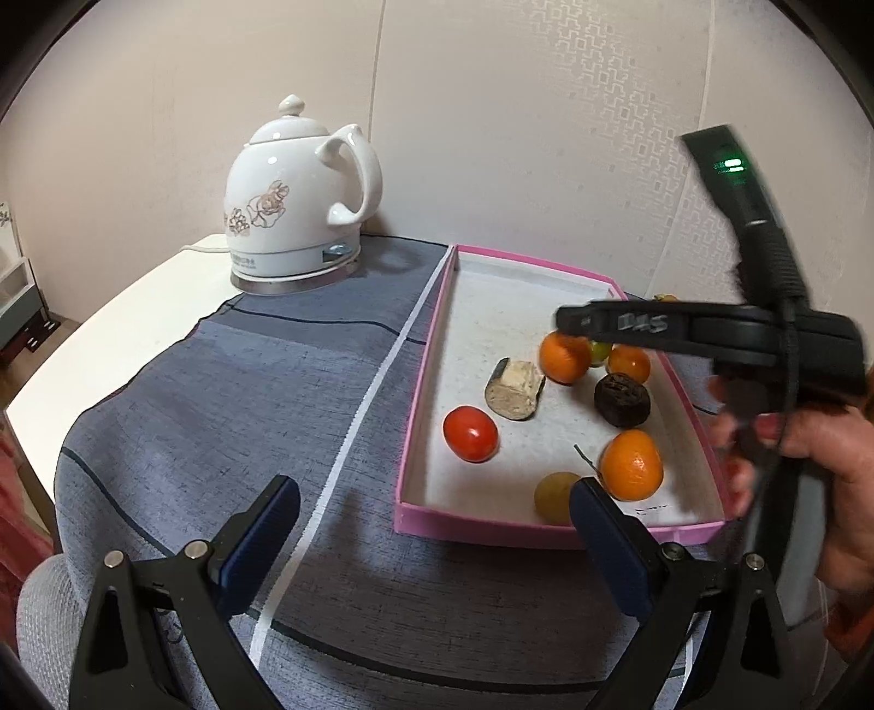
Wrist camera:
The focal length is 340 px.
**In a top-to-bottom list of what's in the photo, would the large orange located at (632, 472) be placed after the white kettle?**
yes

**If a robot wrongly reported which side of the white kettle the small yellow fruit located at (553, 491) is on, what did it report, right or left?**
left

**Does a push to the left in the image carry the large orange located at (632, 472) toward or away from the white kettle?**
toward

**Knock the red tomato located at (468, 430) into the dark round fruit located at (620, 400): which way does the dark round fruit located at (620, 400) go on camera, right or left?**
right

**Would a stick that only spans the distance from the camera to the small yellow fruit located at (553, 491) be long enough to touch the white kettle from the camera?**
no

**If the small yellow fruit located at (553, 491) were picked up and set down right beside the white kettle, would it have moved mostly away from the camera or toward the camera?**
away from the camera

